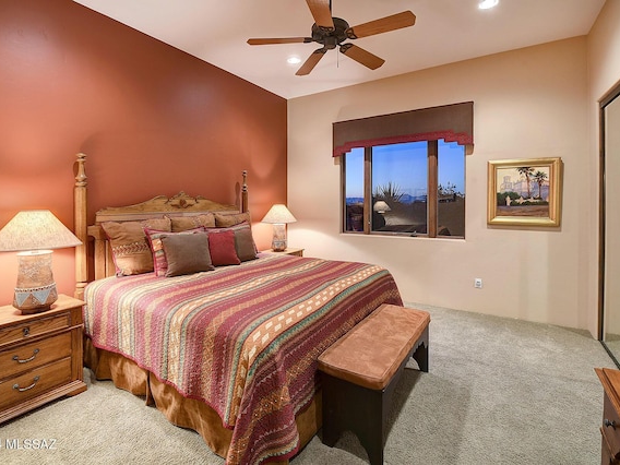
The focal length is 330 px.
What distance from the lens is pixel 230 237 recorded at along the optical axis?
335 cm

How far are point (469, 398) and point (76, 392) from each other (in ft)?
8.87

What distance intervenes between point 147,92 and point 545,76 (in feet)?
13.6

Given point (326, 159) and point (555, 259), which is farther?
point (326, 159)

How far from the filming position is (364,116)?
4677 millimetres

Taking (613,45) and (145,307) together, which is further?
(613,45)

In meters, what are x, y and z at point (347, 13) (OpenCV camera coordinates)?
(0.33, -1.93, 2.95)

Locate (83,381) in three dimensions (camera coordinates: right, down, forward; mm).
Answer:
(-1628, 1072, 2404)

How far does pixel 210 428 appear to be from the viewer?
1.76 metres

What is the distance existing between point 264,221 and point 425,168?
2.27m

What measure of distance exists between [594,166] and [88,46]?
4772 millimetres

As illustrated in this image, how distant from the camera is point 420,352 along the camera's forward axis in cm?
257

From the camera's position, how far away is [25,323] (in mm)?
2084

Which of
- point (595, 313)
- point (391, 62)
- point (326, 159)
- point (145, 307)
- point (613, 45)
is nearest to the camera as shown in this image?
point (145, 307)

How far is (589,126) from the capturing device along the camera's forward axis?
10.9 feet

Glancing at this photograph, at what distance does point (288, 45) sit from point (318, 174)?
1979 mm

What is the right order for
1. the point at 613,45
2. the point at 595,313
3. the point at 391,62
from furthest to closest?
the point at 391,62 → the point at 595,313 → the point at 613,45

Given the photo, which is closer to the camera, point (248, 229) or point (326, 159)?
point (248, 229)

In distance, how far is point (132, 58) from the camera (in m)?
3.22

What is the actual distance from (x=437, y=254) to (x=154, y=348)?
341 centimetres

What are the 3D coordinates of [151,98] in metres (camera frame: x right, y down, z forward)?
(-1.61, -1.36, 3.39)

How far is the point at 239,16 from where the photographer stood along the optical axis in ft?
9.79

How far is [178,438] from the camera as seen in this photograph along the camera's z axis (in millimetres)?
1884
